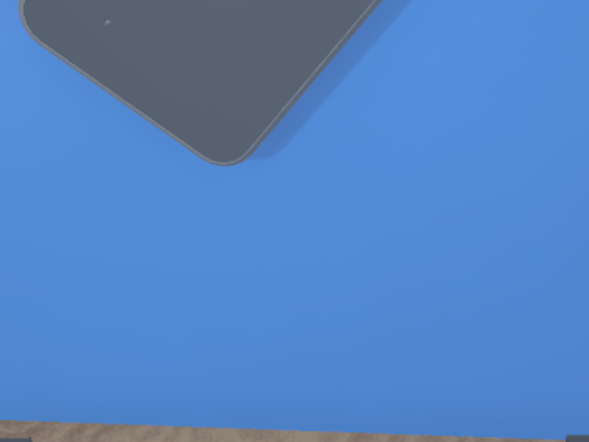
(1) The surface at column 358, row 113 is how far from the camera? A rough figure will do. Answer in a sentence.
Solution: The surface at column 358, row 113 appears at a camera distance of 0.18 m.
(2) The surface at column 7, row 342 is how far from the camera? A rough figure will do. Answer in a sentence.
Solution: The surface at column 7, row 342 appears at a camera distance of 0.23 m.
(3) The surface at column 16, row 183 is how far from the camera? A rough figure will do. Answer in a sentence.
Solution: The surface at column 16, row 183 appears at a camera distance of 0.19 m.
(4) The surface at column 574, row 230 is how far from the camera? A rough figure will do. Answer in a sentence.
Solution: The surface at column 574, row 230 appears at a camera distance of 0.20 m.
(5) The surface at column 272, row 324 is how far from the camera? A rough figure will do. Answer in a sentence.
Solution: The surface at column 272, row 324 appears at a camera distance of 0.22 m.
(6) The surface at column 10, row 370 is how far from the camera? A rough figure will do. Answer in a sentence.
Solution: The surface at column 10, row 370 appears at a camera distance of 0.23 m.
